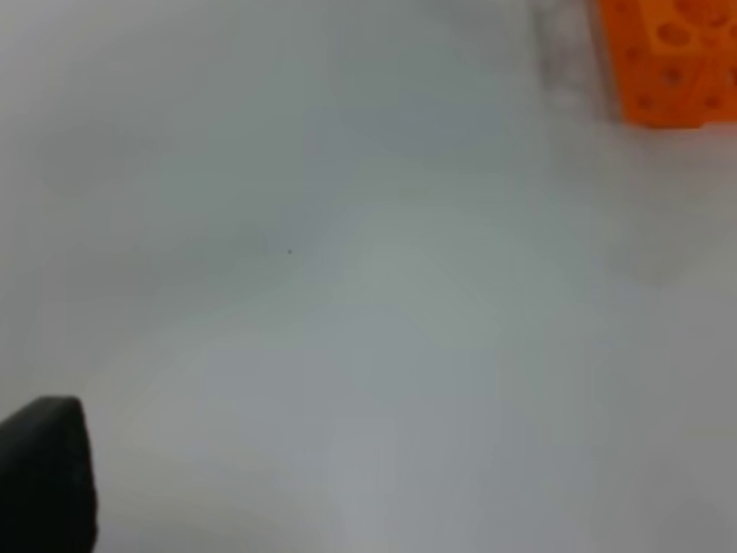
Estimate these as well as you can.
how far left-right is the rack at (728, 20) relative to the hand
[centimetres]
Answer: 14.8 right
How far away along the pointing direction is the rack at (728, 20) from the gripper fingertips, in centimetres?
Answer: 32.6
